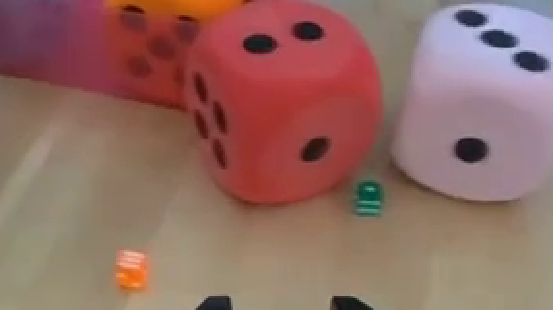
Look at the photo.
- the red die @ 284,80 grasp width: 10 centimetres
